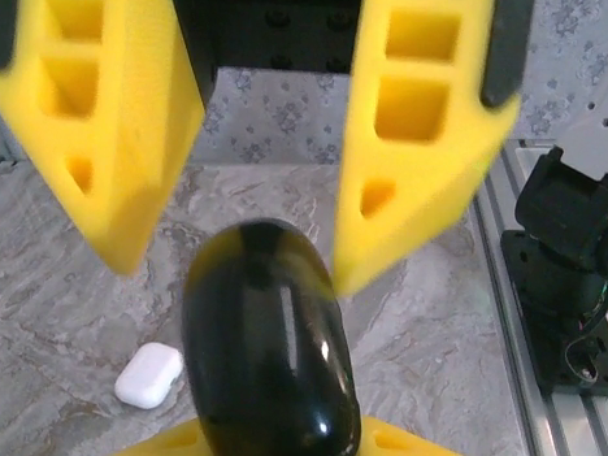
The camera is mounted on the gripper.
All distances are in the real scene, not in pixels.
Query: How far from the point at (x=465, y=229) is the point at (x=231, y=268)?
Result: 21.5 in
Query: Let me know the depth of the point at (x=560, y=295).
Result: 17.5 in
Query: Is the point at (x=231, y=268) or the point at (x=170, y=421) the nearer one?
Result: The point at (x=231, y=268)
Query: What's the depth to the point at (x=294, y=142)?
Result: 30.4 in
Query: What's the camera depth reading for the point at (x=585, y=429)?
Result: 15.1 in
